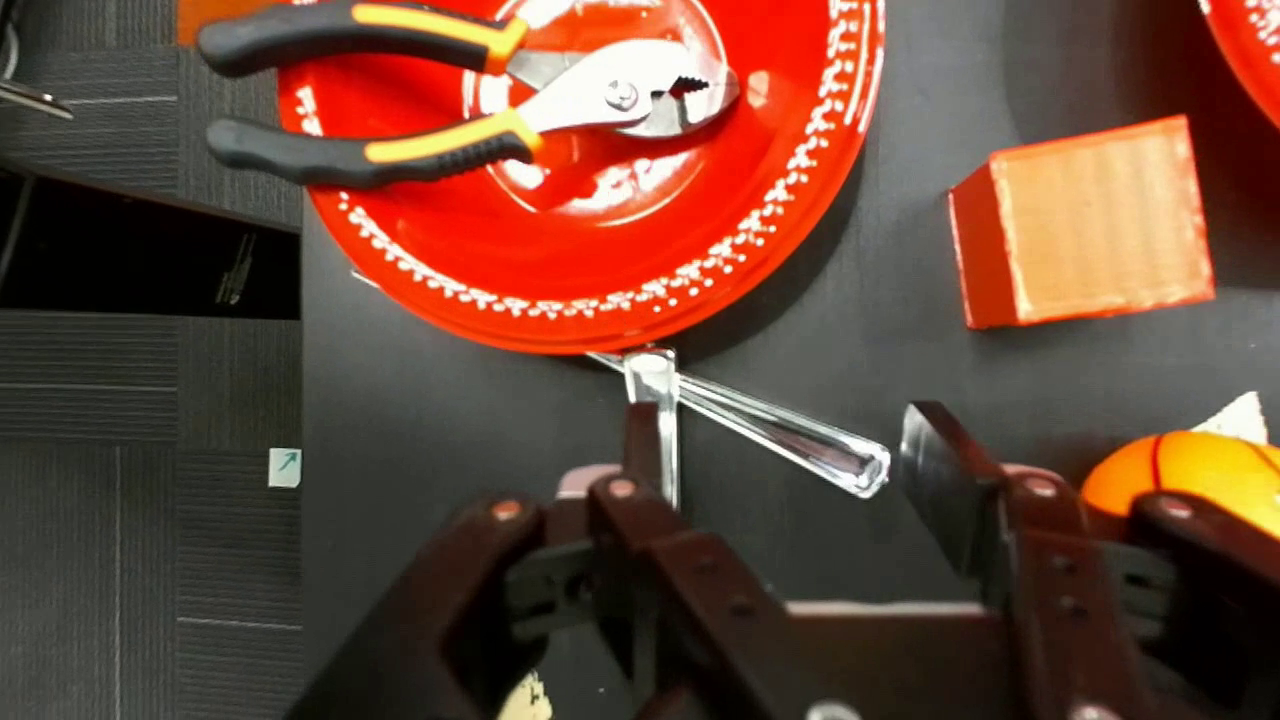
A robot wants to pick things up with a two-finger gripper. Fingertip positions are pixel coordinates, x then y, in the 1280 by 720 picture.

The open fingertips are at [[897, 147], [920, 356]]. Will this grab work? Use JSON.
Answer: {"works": false, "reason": "slips"}

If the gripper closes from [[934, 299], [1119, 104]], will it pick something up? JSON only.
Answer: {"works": true}

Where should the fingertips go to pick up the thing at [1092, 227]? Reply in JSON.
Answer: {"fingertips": [[1014, 107], [1072, 374]]}

